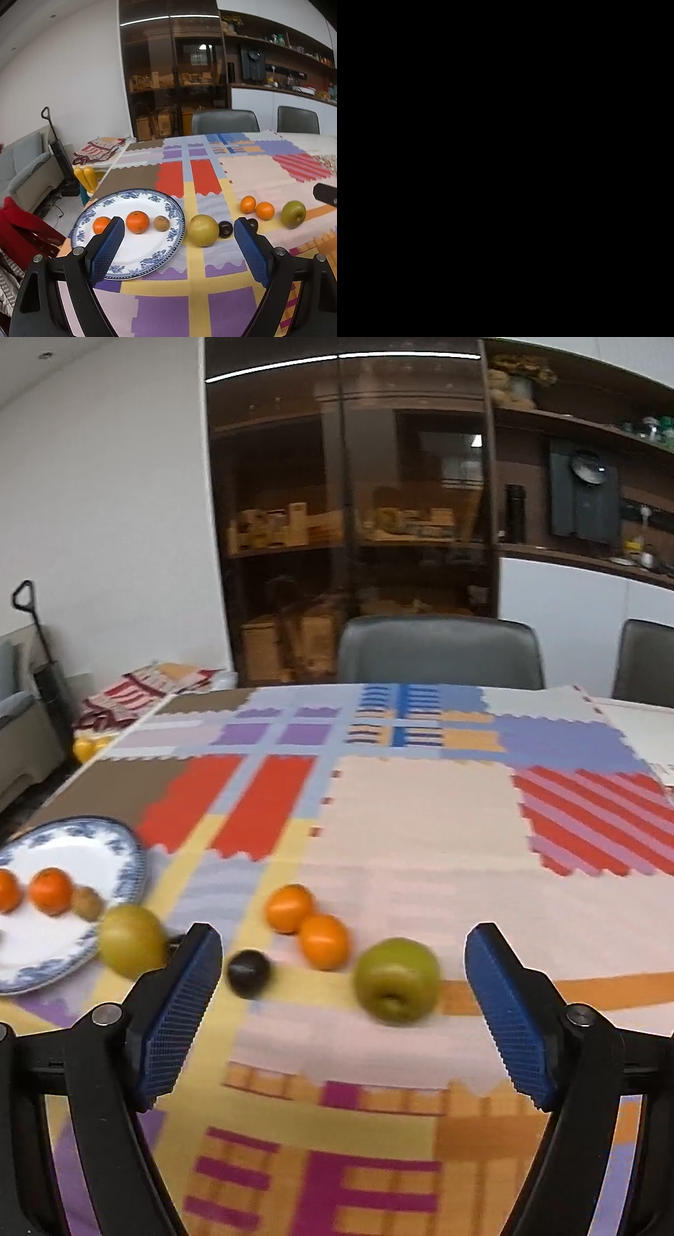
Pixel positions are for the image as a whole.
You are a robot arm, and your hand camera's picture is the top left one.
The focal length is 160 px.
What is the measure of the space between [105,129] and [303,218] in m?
1.803

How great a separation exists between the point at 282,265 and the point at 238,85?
50.81 inches

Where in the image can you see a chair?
(18, 233)

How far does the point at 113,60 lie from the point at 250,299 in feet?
6.063

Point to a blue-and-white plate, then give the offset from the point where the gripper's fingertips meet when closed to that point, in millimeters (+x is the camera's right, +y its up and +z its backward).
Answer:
(139, 262), offset (-52, -92, -70)

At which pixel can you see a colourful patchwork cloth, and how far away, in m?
[248,171], 0.392 m

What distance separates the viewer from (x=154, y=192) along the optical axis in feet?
1.127

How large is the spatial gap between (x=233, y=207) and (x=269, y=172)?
182mm

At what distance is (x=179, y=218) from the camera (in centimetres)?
26.8

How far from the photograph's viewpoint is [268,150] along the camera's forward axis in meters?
0.498

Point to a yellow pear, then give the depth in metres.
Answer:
(202, 230), 0.206 metres

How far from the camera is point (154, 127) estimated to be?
1.428 meters

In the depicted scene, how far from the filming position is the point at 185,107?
1.390 meters

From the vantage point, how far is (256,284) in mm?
144

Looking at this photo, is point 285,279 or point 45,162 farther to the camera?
point 45,162

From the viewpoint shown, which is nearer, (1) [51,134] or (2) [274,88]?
(2) [274,88]

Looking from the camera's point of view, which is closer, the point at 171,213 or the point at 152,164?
the point at 171,213

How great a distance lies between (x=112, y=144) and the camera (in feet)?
4.709

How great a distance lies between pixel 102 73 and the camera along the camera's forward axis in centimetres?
134.7

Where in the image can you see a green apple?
(293, 214)

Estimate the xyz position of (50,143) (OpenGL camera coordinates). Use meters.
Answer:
(-1.385, 0.311, -1.469)

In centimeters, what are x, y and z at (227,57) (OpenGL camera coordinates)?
(57.0, 113.1, -124.2)
